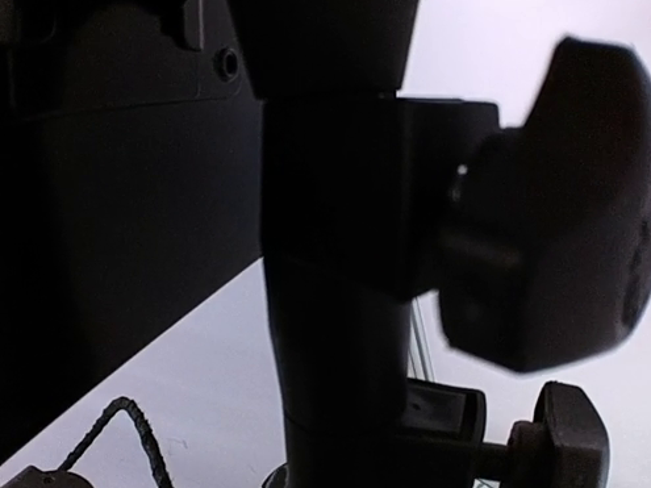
Depth of pixel column 591, row 475 from the viewer? Roughly is fine.
Answer:
Looks like 6cm.
Depth of pixel column 201, row 383 from the viewer? Roughly is fine.
Answer:
Looks like 67cm.
Depth of pixel column 4, row 476 from the viewer? Roughly is fine.
Answer:
Looks like 54cm.
Depth of pixel column 433, row 90 from the viewer? Roughly is fine.
Answer:
Looks like 57cm.
Depth of pixel column 464, row 3 from the viewer? Roughly is fine.
Answer:
Looks like 46cm.
Depth of pixel column 368, row 66 from the viewer? Roughly is fine.
Answer:
Looks like 5cm.
How much distance separates the camera from pixel column 221, row 359? Roughly is fine.
Answer:
Looks like 68cm.
